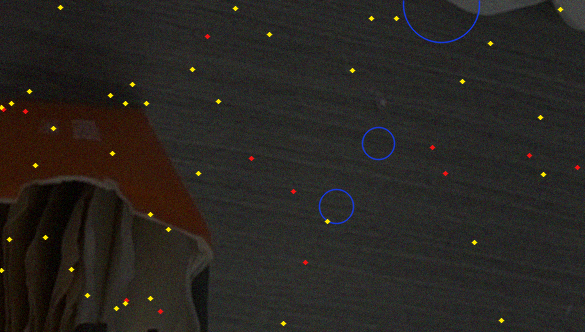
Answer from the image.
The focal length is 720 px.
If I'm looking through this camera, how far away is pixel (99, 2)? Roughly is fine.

Maybe 23 cm.

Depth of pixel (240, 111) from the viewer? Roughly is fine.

About 25 cm.

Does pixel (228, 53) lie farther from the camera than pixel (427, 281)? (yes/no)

No.

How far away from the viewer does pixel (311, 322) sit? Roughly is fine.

Approximately 28 cm.

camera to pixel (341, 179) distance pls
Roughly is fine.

I'd estimate 27 cm.

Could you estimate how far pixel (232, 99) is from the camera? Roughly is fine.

25 cm or so.

